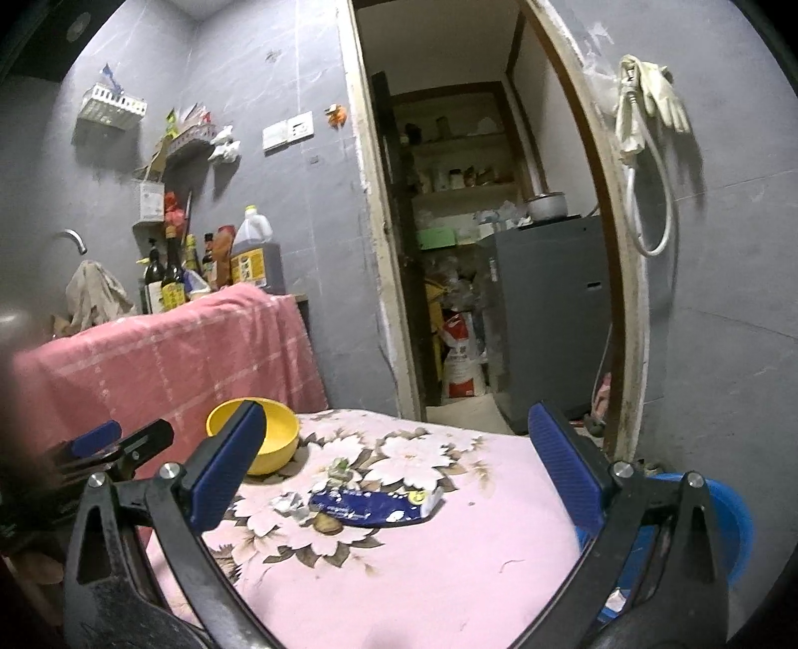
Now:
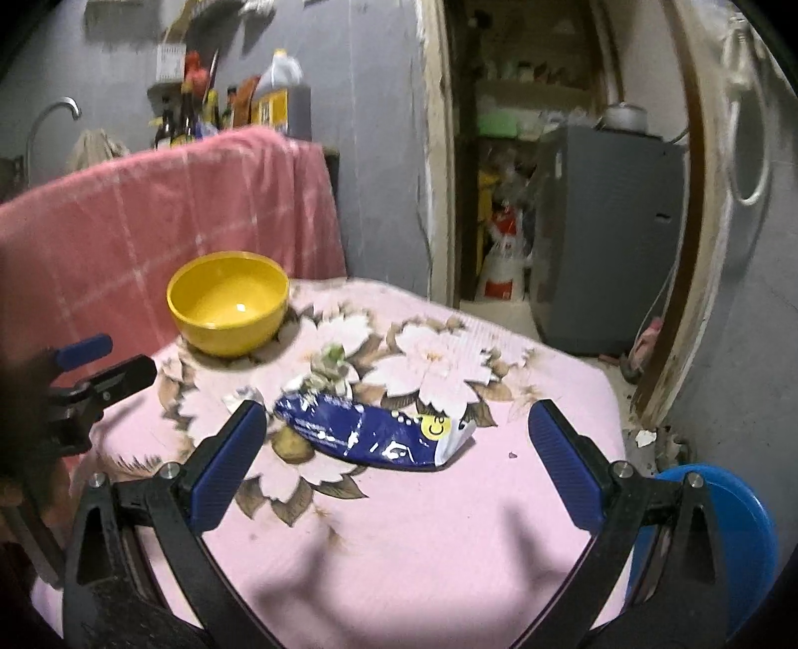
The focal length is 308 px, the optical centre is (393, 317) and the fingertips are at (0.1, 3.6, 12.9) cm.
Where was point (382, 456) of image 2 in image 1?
[388, 520]
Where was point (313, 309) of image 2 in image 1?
[316, 436]
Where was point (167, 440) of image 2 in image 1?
[232, 533]
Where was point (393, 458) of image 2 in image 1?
[395, 519]
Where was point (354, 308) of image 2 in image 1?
[347, 432]
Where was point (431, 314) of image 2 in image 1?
[403, 428]
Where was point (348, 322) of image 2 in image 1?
[345, 442]
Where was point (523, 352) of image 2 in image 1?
[472, 441]
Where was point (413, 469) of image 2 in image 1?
[409, 523]
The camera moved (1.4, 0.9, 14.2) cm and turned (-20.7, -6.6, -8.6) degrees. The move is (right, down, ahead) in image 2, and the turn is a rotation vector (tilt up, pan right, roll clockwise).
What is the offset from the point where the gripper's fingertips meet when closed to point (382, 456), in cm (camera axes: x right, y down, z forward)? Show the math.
Match in image 1: (388, 520)
Lens distortion: too large to triangulate
Estimated depth: about 19.6 cm
Right of the camera: about -0.8 cm
Down from the camera: about 9.6 cm
Offset = (right, down, depth) - fingertips = (-0.8, 9.6, 19.6) - (0.1, 3.6, 12.9) = (-0.9, 6.0, 6.7) cm
Would the fingertips close on that exact spot? no
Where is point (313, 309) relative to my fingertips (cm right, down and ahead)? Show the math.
Match in image 1: (316, 436)
Lens distortion: too large to triangulate
Estimated depth: about 36.2 cm
Right of the camera: about -9.6 cm
Down from the camera: about -0.9 cm
Offset = (right, down, depth) - fingertips = (-9.6, -0.9, 36.2) - (0.1, 3.6, 12.9) = (-9.7, -4.5, 23.3) cm
Would the fingertips close on that exact spot? no
